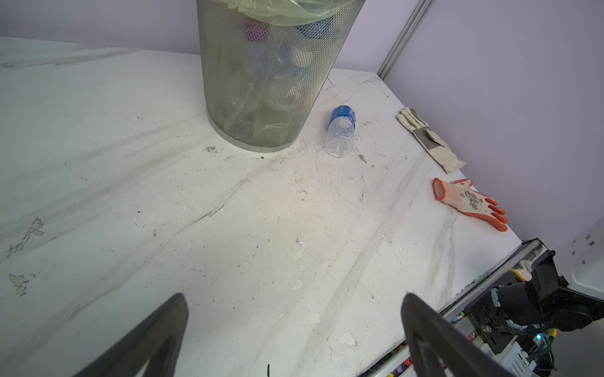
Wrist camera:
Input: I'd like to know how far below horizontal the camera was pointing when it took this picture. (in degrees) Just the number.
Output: 51
